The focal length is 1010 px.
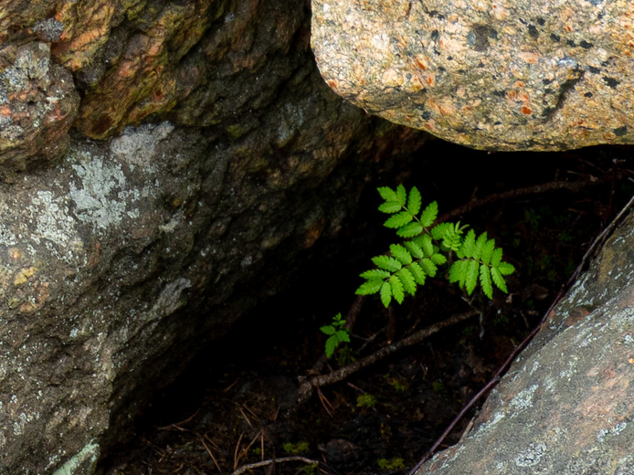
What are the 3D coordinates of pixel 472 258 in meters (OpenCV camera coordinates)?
(0.48, 0.06, 3.17)

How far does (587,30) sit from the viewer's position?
1842 millimetres

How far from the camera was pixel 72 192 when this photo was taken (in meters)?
2.74

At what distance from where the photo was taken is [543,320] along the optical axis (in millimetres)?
2891

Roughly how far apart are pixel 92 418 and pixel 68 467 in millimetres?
155

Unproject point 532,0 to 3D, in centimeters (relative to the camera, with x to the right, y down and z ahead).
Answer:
(40, -44, 184)

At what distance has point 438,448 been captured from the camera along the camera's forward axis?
3195 mm

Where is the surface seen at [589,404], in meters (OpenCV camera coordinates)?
(0.57, 0.35, 2.18)

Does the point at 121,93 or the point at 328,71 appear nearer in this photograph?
the point at 328,71

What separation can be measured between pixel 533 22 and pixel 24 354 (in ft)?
5.35

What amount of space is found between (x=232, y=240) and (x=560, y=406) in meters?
1.34

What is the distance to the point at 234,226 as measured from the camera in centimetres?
323

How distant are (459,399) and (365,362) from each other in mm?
344

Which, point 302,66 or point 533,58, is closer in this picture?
point 533,58

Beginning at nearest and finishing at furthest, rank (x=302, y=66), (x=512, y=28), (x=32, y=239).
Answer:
(x=512, y=28), (x=32, y=239), (x=302, y=66)

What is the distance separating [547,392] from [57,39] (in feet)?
4.77

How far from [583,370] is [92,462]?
155 centimetres

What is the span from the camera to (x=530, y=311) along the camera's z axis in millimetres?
3515

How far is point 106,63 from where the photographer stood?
8.65ft

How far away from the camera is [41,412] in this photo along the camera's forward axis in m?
2.83

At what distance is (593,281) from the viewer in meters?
2.71

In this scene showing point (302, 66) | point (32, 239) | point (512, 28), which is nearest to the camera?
point (512, 28)

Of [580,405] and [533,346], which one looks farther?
[533,346]
